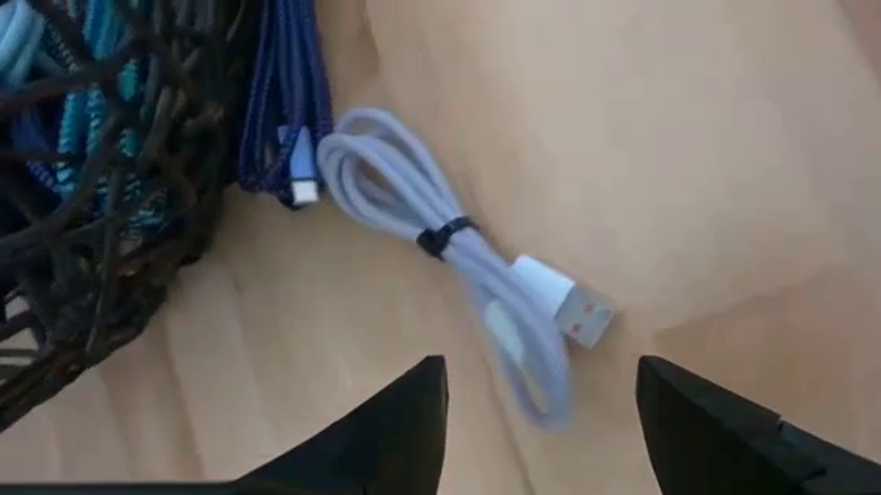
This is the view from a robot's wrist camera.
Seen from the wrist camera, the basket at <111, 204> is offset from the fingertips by 10.3 centimeters left.
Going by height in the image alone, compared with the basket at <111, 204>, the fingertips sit lower.
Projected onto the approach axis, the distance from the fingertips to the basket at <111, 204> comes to 2.3 centimeters.
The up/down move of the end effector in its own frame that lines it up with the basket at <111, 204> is 3.2 centimeters up.
